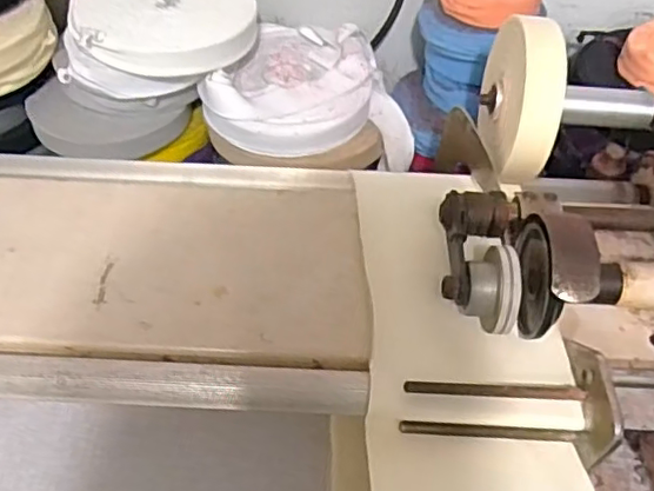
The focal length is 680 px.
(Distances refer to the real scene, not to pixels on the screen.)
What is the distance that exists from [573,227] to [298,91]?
0.270m

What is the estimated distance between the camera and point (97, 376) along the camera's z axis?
13.40 inches

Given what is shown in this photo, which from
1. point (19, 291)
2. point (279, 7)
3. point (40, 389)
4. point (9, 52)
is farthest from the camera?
point (279, 7)

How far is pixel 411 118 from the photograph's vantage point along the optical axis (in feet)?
1.877

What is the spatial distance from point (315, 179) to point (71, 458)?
23.9 centimetres

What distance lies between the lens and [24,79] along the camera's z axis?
1.740ft

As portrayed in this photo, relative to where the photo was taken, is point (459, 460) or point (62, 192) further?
point (62, 192)

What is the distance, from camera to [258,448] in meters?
0.434

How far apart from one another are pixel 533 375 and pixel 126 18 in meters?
0.380

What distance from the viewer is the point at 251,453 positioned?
43.3cm

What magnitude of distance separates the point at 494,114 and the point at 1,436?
1.237 feet

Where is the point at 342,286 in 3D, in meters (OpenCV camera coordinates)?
(0.009, 0.024, 0.390)

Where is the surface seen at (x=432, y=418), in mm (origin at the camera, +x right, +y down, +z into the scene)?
(54, 88, 344)

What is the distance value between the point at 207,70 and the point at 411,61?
8.35 inches

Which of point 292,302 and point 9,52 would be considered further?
point 9,52

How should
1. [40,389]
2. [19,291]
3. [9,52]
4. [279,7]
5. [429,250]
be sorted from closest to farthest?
[40,389]
[19,291]
[429,250]
[9,52]
[279,7]

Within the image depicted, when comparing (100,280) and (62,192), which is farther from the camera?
(62,192)

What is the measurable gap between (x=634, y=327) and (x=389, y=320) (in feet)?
0.453

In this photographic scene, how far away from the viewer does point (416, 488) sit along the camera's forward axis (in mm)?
318

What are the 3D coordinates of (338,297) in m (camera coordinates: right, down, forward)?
(0.006, 0.030, 0.386)

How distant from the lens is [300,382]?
0.343 meters

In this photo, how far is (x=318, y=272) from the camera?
0.394 meters

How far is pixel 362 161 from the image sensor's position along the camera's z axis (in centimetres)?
55.1
